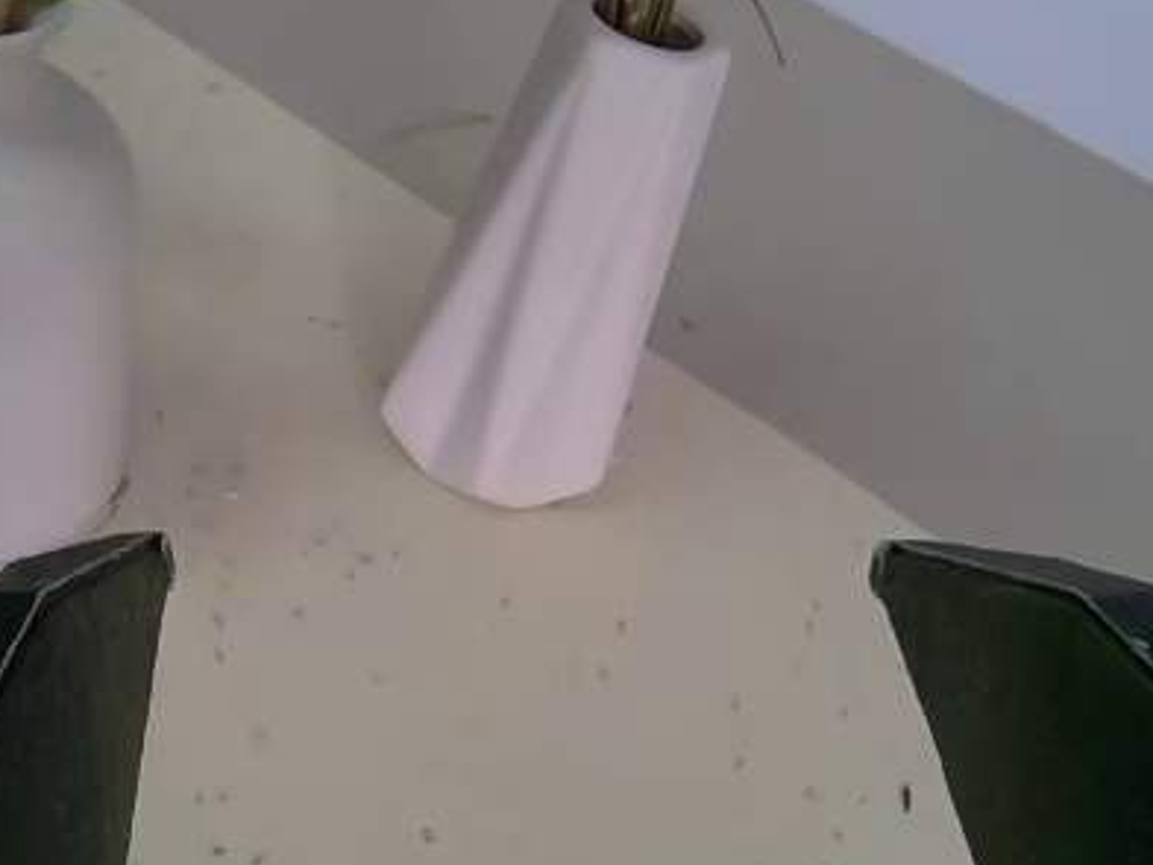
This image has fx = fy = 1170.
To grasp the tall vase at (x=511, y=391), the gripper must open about 0.06m.
